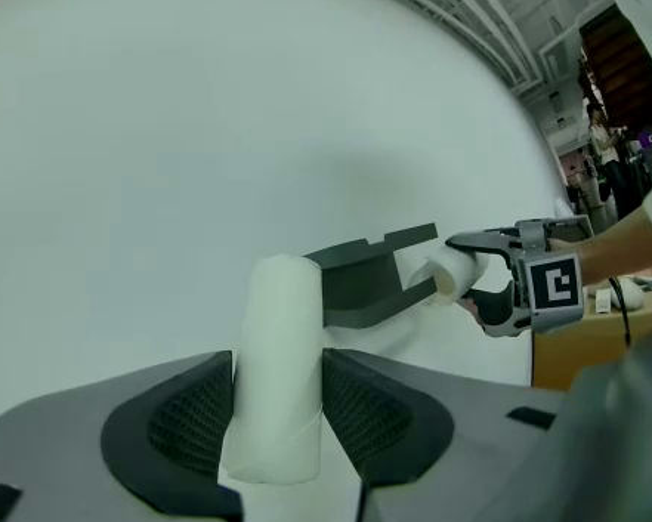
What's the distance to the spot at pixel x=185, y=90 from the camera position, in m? Around 0.234m
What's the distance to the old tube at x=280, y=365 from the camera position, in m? Around 0.093m
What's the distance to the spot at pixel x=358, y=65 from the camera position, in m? Around 0.443m
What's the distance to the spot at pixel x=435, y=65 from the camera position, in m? Around 0.724m
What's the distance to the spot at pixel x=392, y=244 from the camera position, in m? Around 0.269m
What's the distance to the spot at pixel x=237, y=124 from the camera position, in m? Around 0.269m
